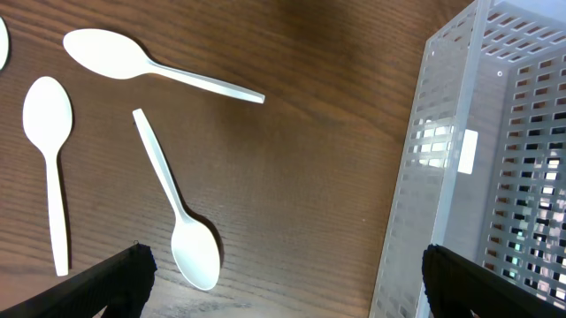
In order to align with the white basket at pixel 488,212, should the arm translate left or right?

right

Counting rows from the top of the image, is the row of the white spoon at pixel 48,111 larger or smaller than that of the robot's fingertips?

Smaller

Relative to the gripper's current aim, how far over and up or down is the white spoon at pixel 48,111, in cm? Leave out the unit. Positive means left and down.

[+20.3, -0.2]

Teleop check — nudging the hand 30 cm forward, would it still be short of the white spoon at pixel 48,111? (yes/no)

No

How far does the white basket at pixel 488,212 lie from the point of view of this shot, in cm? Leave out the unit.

29.6

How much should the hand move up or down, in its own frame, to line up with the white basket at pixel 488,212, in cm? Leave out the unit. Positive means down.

+10.7

